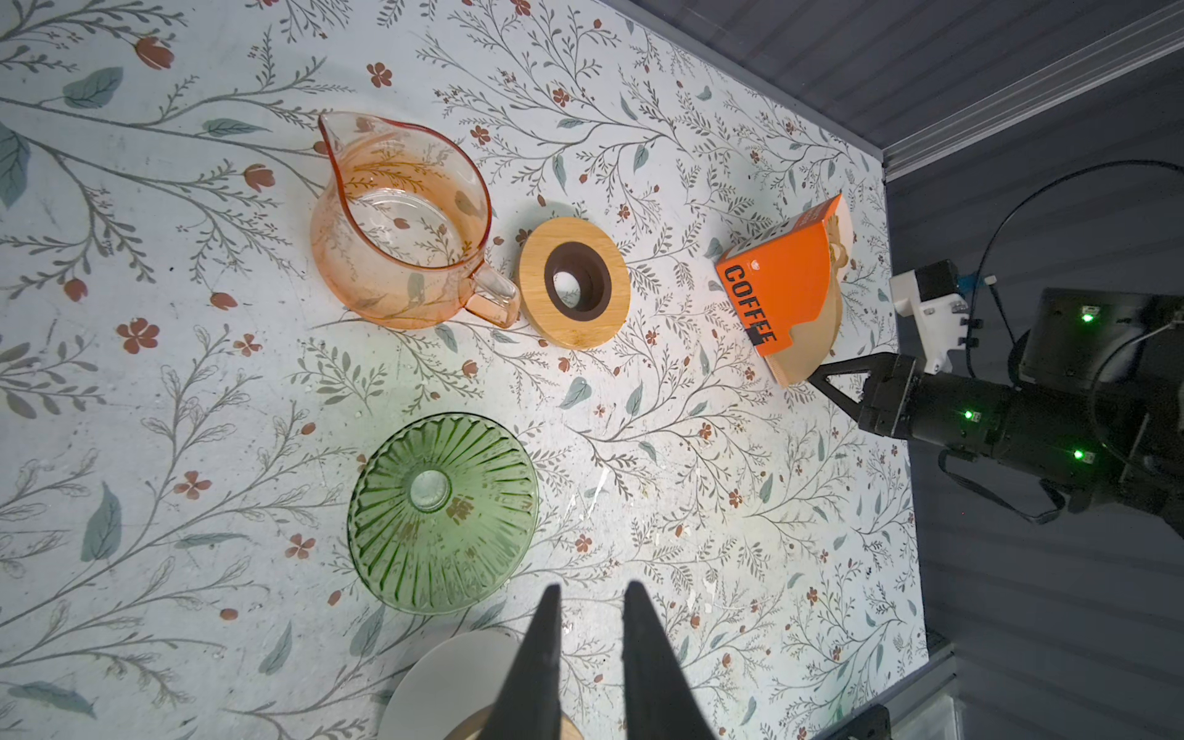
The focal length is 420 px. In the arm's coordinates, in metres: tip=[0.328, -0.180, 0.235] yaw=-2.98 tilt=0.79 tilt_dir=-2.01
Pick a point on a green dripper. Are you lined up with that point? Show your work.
Green dripper: pixel (442, 513)
Going straight down, the gripper lands at: (426, 501)
Offset right in the picture ≈ 0.009 m
Offset up in the picture ≈ -0.007 m
Picture right, in the arm's axes = (cos(yaw), sin(yaw)) = (cos(-2.98), sin(-2.98)) = (-0.987, -0.161)
Picture up, in the arm's axes = (-sin(yaw), cos(yaw)) = (0.161, -0.987)
Move = offset right * picture right + offset up * picture up = 0.009 * (-0.987, -0.161) + (-0.007) * (0.161, -0.987) = (-0.010, 0.005) m
Goal = tip + move = (0.328, -0.180) + (-0.010, 0.005) = (0.318, -0.175) m
Distance to move = sqrt((-0.010)^2 + 0.005^2) = 0.011 m
Lined up (within 0.02 m)? 0.011 < 0.02, so yes
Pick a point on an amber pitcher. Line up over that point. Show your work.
Amber pitcher: pixel (396, 223)
Going straight down, the gripper lands at: (426, 501)
Offset right in the picture ≈ -0.030 m
Offset up in the picture ≈ 0.178 m
Picture right, in the arm's axes = (cos(yaw), sin(yaw)) = (cos(-2.98), sin(-2.98)) = (-0.987, -0.161)
Picture up, in the arm's axes = (-sin(yaw), cos(yaw)) = (0.161, -0.987)
Move = offset right * picture right + offset up * picture up = -0.030 * (-0.987, -0.161) + 0.178 * (0.161, -0.987) = (0.058, -0.171) m
Goal = tip + move = (0.328, -0.180) + (0.058, -0.171) = (0.386, -0.351) m
Distance to move = sqrt(0.058^2 + (-0.171)^2) = 0.181 m
Lined up before the move (within 0.02 m)? 0.181 >= 0.02, so no
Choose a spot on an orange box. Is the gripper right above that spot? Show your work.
Orange box: pixel (778, 282)
Going straight down, the gripper lands at: (426, 501)
Offset right in the picture ≈ 0.302 m
Offset up in the picture ≈ 0.178 m
Picture right, in the arm's axes = (cos(yaw), sin(yaw)) = (cos(-2.98), sin(-2.98)) = (-0.987, -0.161)
Picture up, in the arm's axes = (-sin(yaw), cos(yaw)) = (0.161, -0.987)
Move = offset right * picture right + offset up * picture up = 0.302 * (-0.987, -0.161) + 0.178 * (0.161, -0.987) = (-0.269, -0.224) m
Goal = tip + move = (0.328, -0.180) + (-0.269, -0.224) = (0.059, -0.404) m
Distance to move = sqrt((-0.269)^2 + (-0.224)^2) = 0.350 m
Lined up (within 0.02 m)? 0.350 >= 0.02, so no
